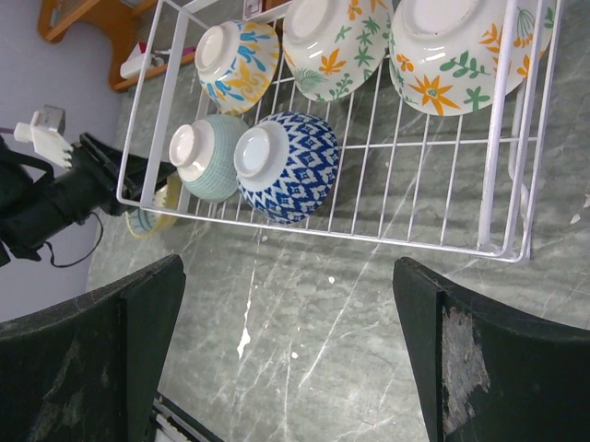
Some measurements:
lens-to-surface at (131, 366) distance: 10.0 cm.
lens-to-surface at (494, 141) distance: 17.1 cm.
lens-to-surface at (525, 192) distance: 27.4 cm.
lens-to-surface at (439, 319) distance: 10.3 cm.
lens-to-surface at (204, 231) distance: 53.2 cm.
